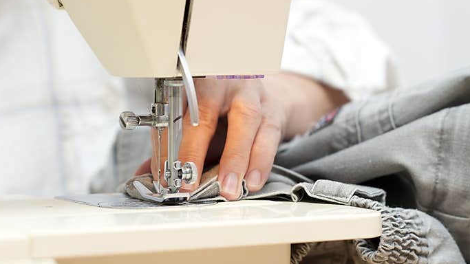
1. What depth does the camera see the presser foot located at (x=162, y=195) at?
Looks like 51.7 centimetres.
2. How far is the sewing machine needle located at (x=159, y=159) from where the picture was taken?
52.1 centimetres from the camera.
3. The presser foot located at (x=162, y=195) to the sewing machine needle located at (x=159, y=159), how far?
Just about 1.8 centimetres.
